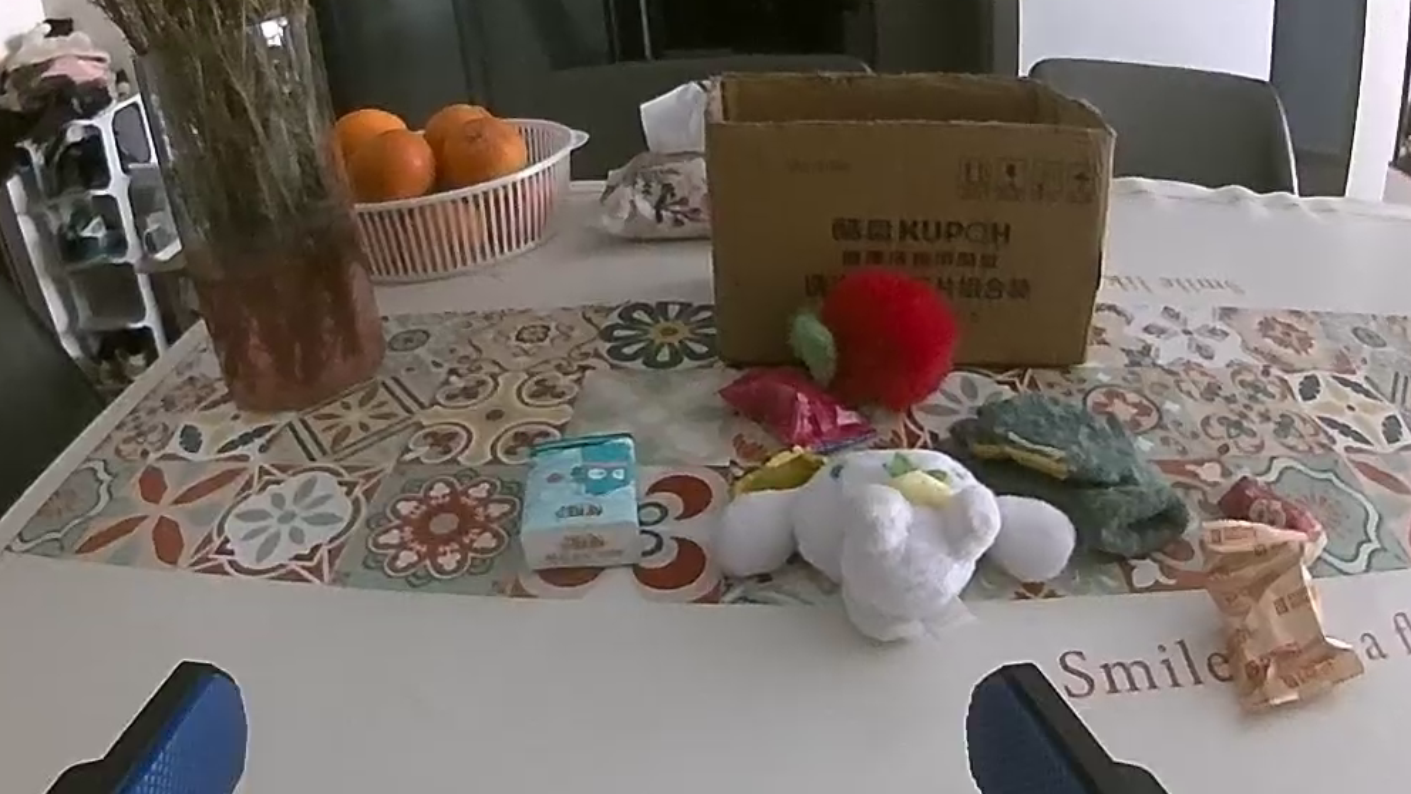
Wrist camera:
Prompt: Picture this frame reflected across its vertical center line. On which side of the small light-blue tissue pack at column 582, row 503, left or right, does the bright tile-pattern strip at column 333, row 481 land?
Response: right

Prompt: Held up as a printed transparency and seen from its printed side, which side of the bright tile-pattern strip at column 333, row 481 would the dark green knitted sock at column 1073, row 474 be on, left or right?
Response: right

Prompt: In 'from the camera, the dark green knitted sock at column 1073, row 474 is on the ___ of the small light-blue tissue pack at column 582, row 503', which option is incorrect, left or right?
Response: left

